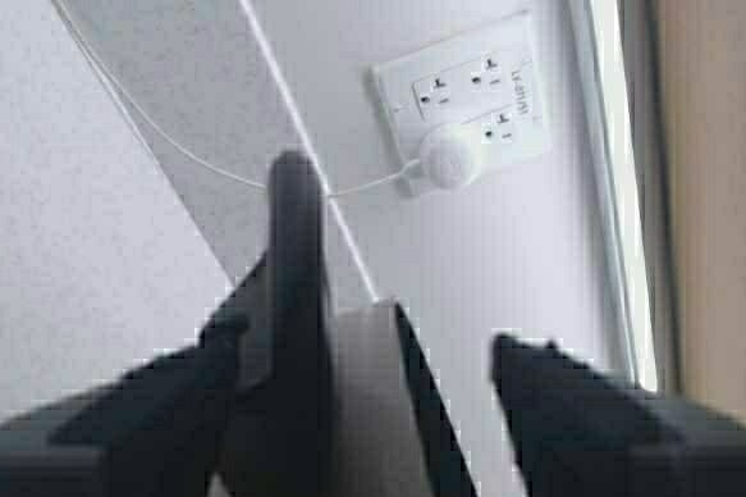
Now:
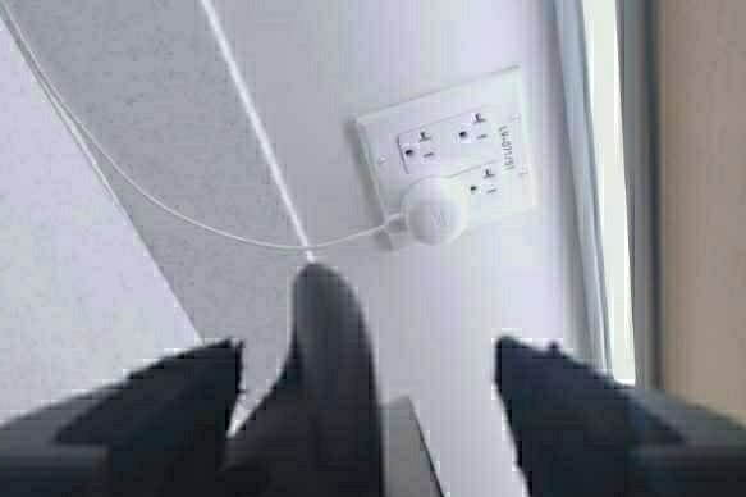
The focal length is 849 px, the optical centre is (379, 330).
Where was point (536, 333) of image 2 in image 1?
[554, 277]
